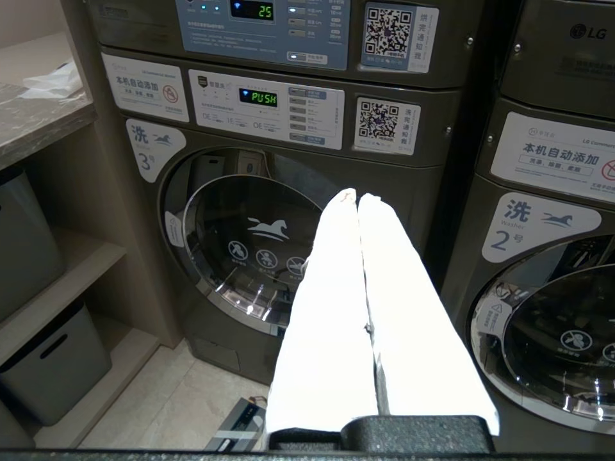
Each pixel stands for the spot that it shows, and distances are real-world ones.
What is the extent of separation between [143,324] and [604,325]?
4.205 ft

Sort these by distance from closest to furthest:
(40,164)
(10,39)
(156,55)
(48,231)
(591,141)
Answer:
(591,141) → (156,55) → (48,231) → (40,164) → (10,39)

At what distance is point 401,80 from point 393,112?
5.1 centimetres

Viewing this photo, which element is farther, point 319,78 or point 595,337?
point 595,337

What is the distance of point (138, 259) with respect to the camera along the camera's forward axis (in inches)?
45.93

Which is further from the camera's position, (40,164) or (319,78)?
(40,164)

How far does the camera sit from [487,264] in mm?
752

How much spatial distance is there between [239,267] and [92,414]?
2.144ft

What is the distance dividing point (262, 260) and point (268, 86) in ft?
1.384

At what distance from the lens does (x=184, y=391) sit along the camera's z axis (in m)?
1.303

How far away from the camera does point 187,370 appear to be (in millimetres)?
1355

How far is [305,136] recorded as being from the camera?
72.5 centimetres

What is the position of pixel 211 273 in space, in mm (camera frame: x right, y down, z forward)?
(-245, 109, 1082)

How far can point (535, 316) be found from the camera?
79.0 cm

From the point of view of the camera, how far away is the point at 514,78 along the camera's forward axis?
56.9cm

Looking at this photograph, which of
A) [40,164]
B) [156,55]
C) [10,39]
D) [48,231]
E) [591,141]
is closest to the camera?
[591,141]

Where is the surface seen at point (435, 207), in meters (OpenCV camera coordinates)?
(0.234, -0.043, 0.764)

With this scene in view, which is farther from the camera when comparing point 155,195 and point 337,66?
point 155,195

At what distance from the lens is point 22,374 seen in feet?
3.388

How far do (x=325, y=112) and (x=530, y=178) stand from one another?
1.094 ft

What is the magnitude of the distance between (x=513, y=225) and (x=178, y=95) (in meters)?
0.627

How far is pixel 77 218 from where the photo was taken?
1159 millimetres

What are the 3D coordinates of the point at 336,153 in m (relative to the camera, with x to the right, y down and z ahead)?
(0.051, -0.132, 0.728)
